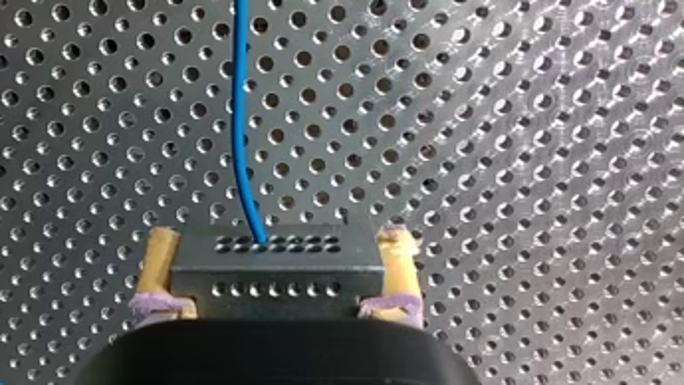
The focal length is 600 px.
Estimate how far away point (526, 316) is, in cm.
36.1
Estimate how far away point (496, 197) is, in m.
0.33
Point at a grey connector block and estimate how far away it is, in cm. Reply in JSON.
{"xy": [302, 276], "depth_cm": 11.2}
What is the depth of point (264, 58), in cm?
31.5
